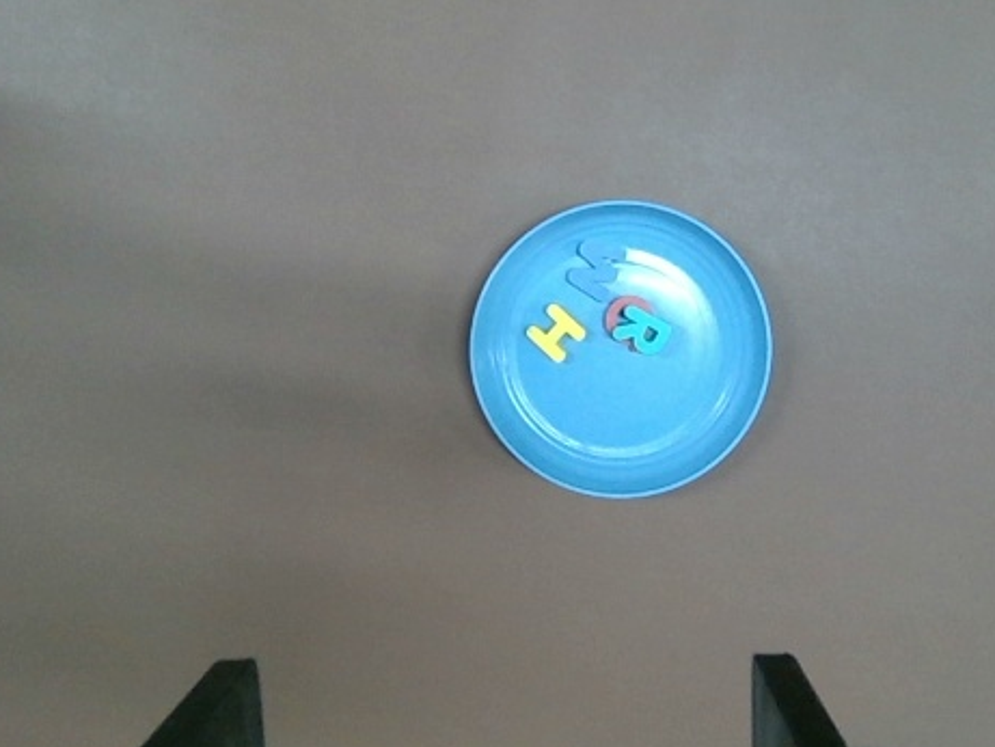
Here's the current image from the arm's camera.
> The blue plate: how wide in mm?
about 197 millimeters
> How far does the blue plate lie from the point of view of this shot in mm?
about 565 millimeters
